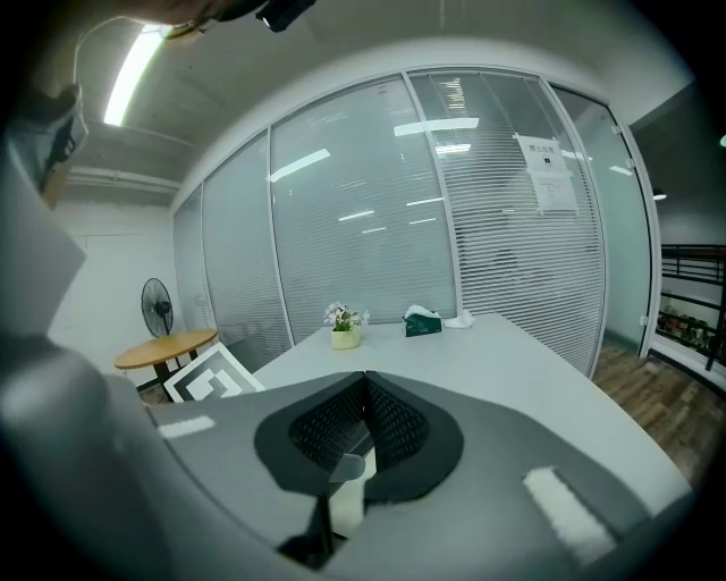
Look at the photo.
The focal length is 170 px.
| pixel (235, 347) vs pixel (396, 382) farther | pixel (235, 347) |
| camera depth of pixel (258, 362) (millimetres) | 1345 |
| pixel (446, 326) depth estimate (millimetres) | 723 |
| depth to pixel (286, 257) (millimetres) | 1076 |
